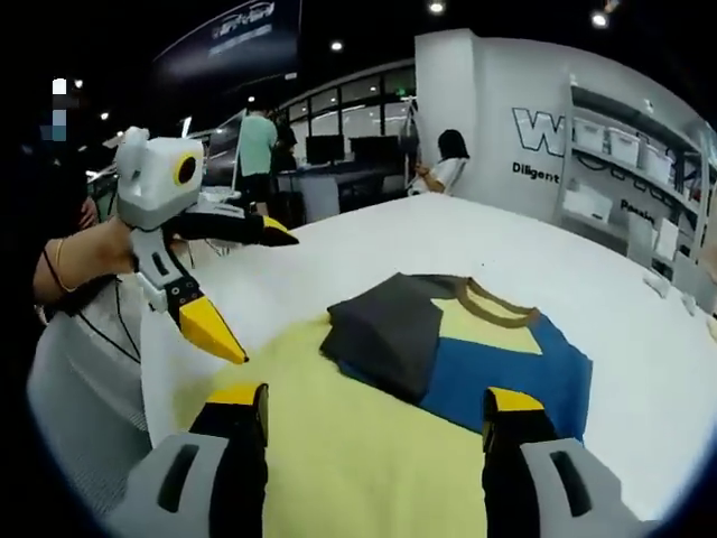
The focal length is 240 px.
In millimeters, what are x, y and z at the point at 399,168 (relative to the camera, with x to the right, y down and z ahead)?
(321, -1265, 2442)

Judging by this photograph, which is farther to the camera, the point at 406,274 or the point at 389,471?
the point at 406,274

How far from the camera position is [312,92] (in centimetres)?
351.8

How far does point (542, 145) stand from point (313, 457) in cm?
276.4

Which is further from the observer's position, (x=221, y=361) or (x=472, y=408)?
(x=221, y=361)

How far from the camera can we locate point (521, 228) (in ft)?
2.172

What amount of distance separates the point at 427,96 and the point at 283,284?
8.573ft

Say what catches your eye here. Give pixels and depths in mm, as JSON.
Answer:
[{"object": "shirt", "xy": [369, 450], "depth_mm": 162}]

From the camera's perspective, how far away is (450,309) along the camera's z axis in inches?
12.52

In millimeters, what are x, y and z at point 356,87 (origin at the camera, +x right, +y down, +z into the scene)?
(-240, -3316, 3067)

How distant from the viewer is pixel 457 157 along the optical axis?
1682mm

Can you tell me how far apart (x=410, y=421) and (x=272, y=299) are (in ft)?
0.887

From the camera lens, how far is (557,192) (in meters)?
1.724

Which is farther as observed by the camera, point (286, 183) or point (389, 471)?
point (286, 183)

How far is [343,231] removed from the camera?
607mm

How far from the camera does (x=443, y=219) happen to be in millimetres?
704

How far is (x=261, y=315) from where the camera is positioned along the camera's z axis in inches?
12.50

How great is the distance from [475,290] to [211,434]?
0.367 m
